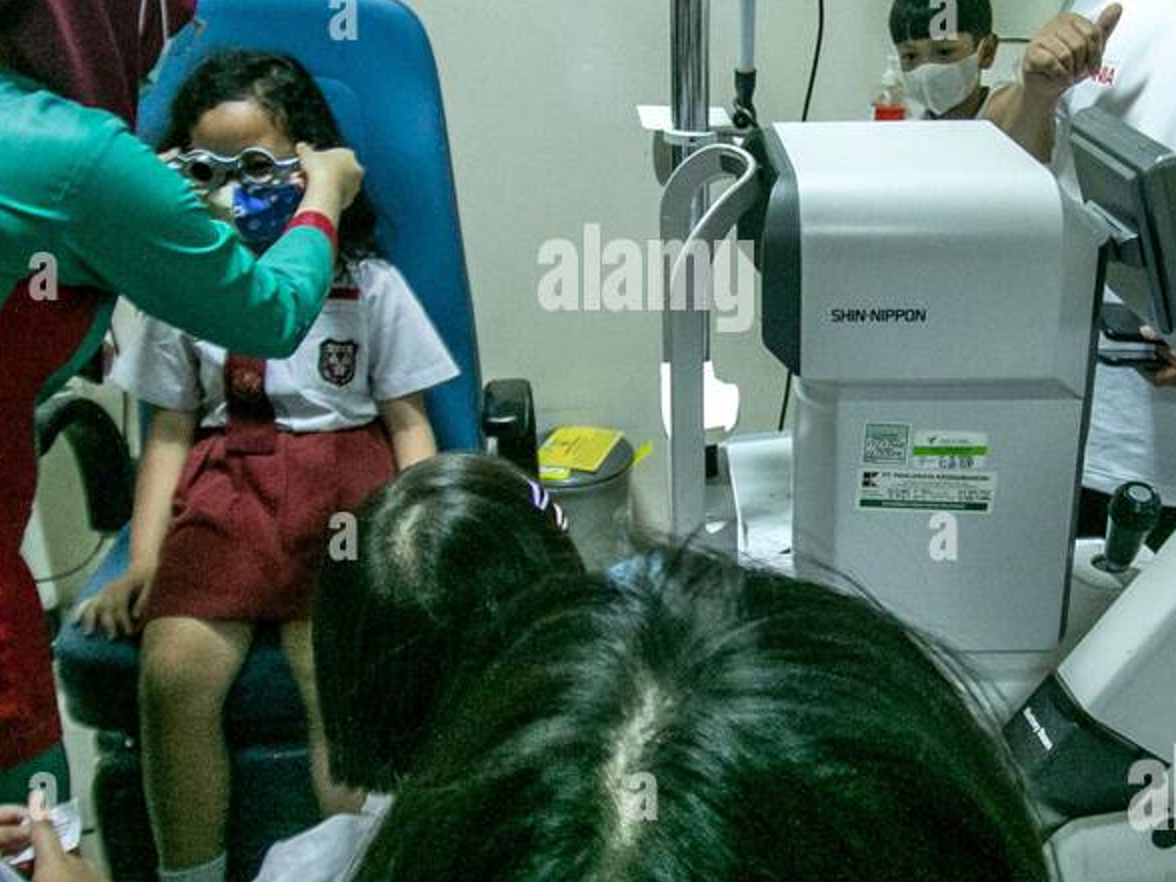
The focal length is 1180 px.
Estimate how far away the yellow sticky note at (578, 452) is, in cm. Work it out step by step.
Opposite edges: (537, 457), (630, 449)
True size ≈ 19.3 cm
Apparent size = √((630 - 537)² + (457 - 449)²) = 93 px
Depth = focal length · true size / apparent size = 1180 · 19.3 / 93 = 244.9 cm
